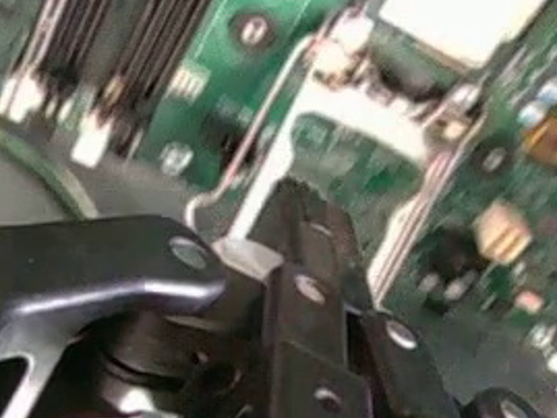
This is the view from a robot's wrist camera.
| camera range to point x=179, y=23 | 20cm |
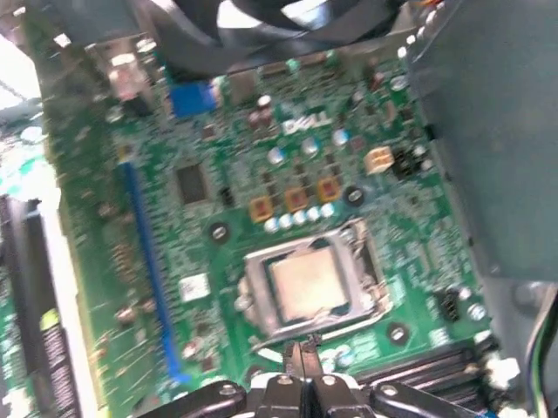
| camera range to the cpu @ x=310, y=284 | 17cm |
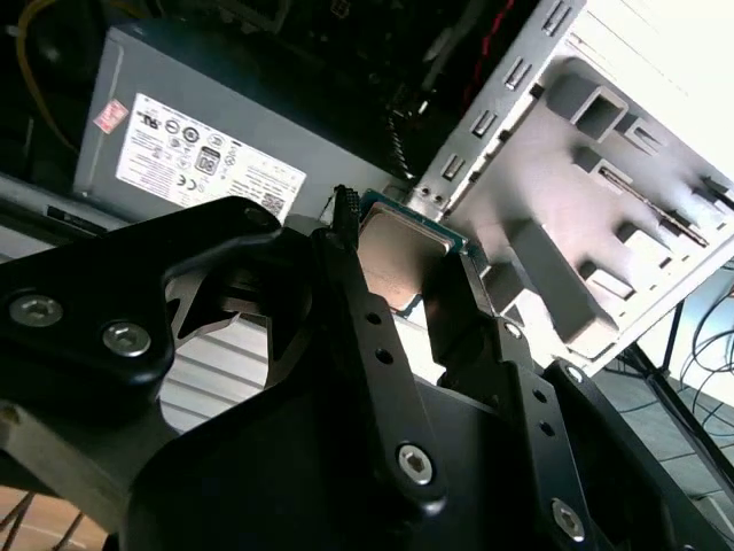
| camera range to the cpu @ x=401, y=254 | 15cm |
